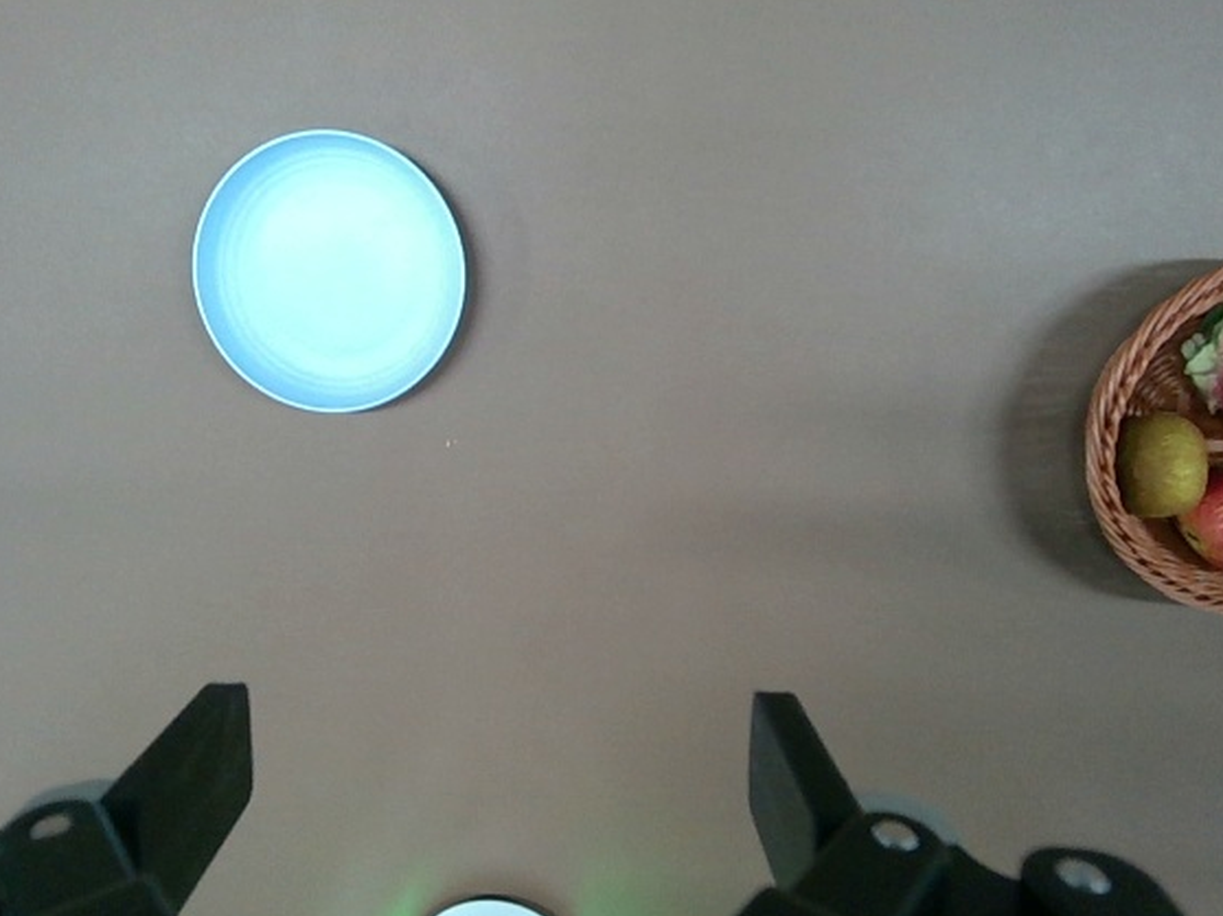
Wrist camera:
Question: The wicker basket located at (x=1145, y=382) would end up on which side, left or right, if the picture were turned through 180°?
Answer: left

Question: After the wrist spins the camera 360 degrees about its viewing axis, where does the apple appear, left or right?
Answer: right

Question: On which side should I place a label so it sits over the apple, left or right?
Answer: right

